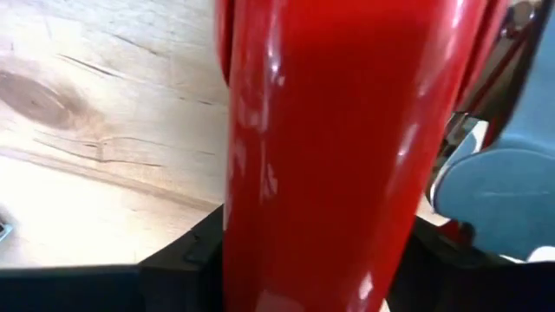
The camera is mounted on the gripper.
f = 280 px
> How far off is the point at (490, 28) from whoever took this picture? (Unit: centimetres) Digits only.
5.0
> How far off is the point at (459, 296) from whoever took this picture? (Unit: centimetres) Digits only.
5.4
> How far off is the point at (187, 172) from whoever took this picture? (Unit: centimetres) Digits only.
10.4
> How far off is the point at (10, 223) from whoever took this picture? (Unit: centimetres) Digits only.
12.4
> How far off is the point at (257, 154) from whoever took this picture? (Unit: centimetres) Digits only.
5.4
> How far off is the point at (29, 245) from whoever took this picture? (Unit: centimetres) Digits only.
12.9
